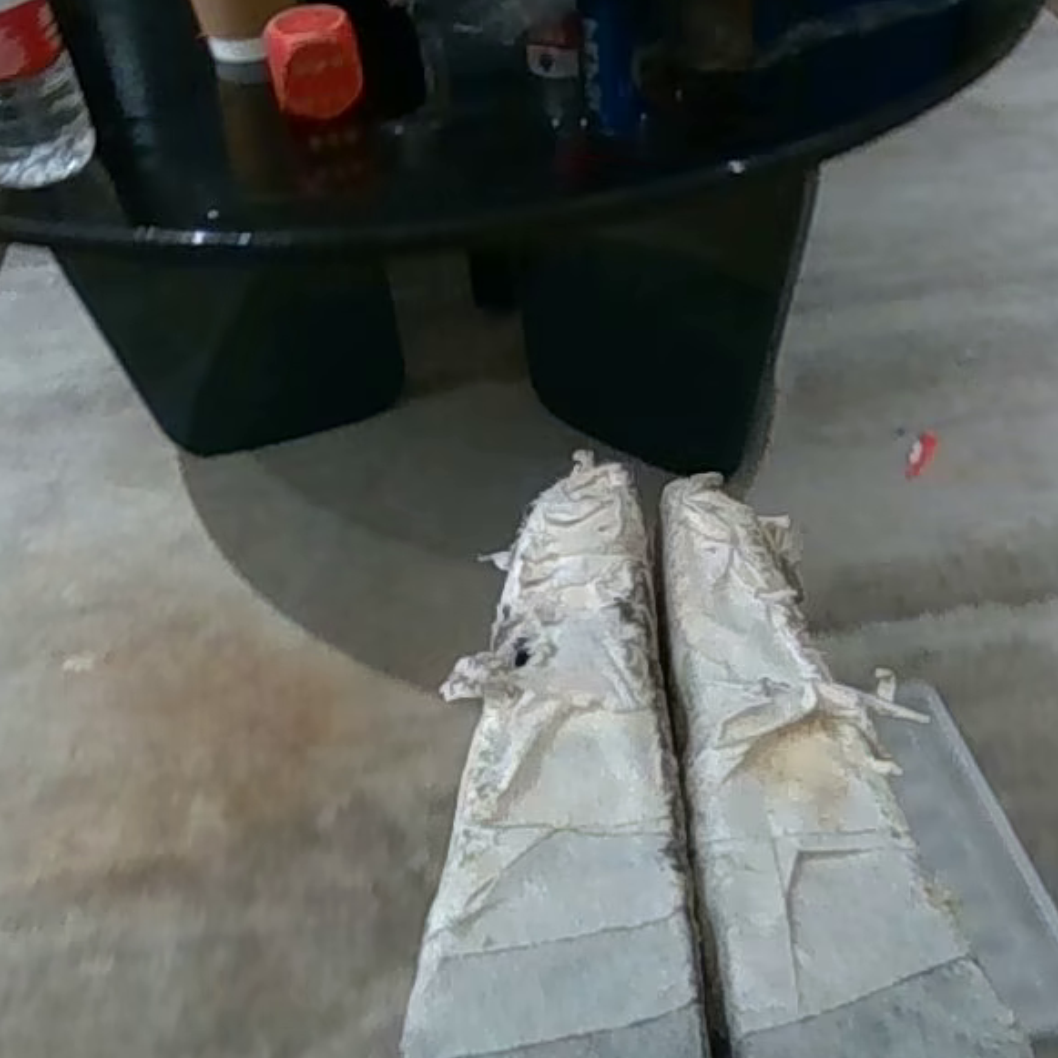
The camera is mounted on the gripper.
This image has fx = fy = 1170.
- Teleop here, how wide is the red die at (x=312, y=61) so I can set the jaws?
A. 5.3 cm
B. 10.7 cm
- A. 5.3 cm
